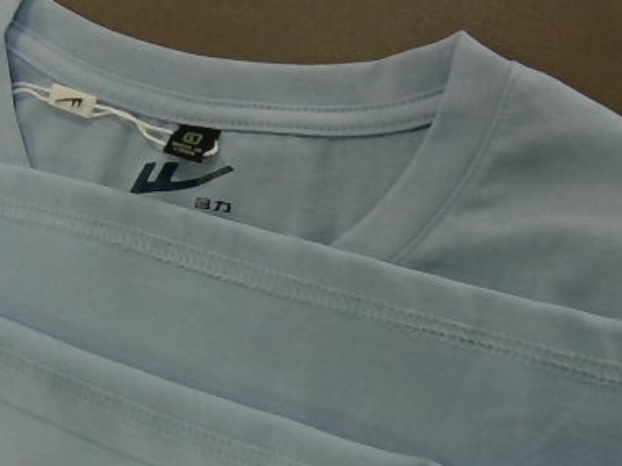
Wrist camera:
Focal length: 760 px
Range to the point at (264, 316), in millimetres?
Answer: Approx. 249 millimetres.
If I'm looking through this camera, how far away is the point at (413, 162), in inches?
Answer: Approx. 9.7 inches.
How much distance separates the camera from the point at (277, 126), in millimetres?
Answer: Approx. 260 millimetres.
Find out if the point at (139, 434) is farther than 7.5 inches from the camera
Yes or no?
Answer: Yes.
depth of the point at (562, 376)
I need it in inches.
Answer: Approx. 8.9 inches.
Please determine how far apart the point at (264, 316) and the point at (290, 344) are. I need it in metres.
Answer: Approx. 0.013 metres.
